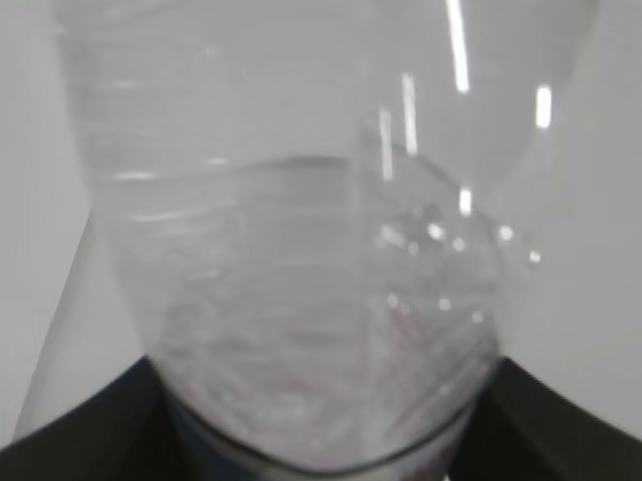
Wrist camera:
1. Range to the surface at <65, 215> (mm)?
around 502 millimetres
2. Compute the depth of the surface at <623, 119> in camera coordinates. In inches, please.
around 13.7 inches
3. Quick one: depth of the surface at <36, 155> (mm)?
around 460 millimetres
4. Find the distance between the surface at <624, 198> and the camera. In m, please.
around 0.335 metres
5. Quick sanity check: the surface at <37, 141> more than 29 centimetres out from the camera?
yes
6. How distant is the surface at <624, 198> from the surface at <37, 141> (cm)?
around 48.7 centimetres
